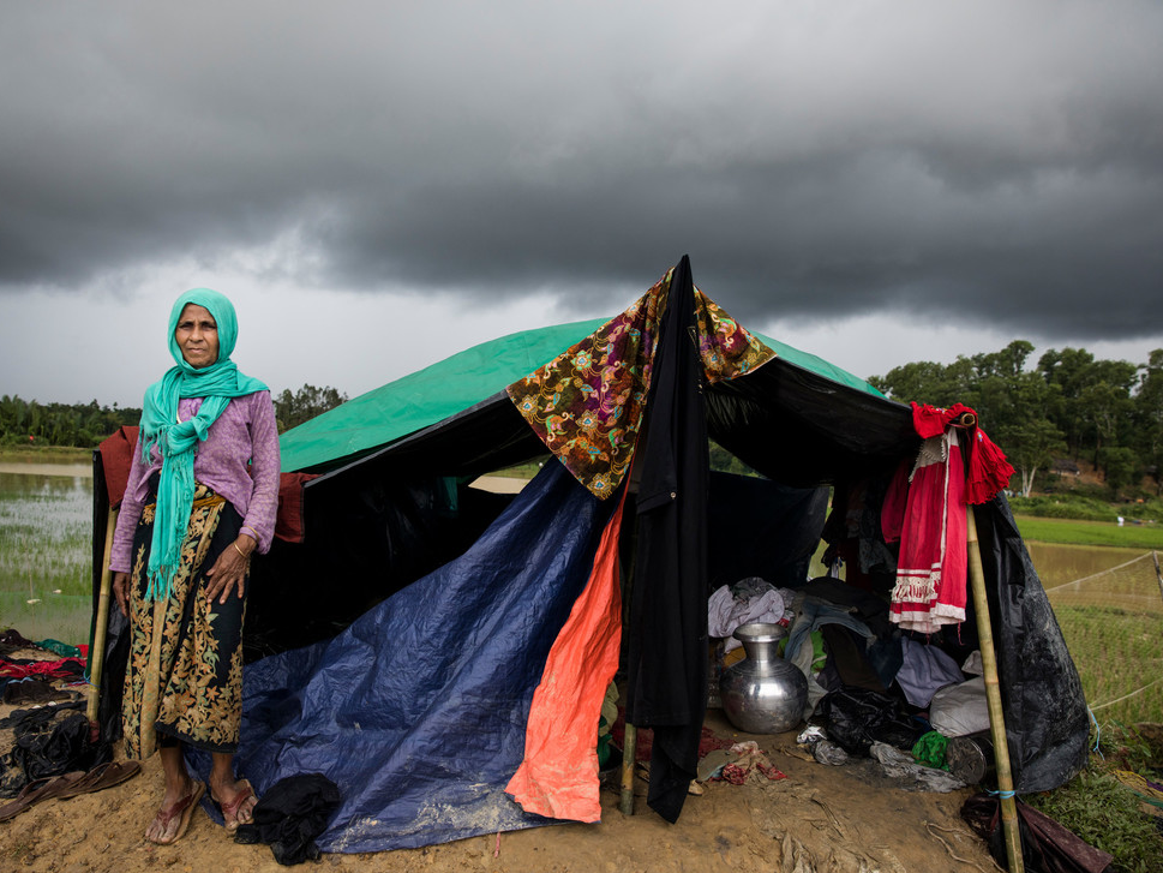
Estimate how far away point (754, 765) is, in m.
3.11
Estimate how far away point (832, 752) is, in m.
3.29
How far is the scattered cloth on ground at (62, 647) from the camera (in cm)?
522.3
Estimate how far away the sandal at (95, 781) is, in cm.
284.6
